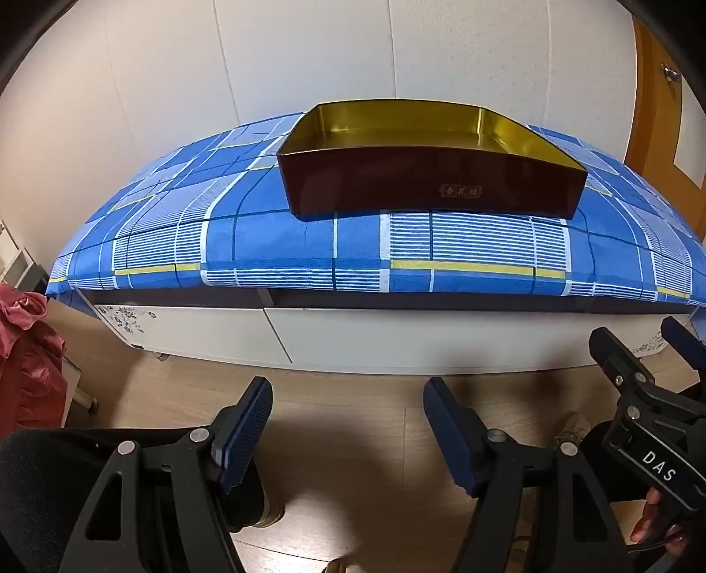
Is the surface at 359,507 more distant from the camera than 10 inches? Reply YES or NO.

YES

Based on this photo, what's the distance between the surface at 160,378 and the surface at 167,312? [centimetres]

They're about 32.3 centimetres apart.

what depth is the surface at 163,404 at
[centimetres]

59.0 centimetres, roughly.

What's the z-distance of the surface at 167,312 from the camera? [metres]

Roughly 0.466 metres from the viewpoint.

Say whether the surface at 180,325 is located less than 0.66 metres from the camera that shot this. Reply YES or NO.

YES

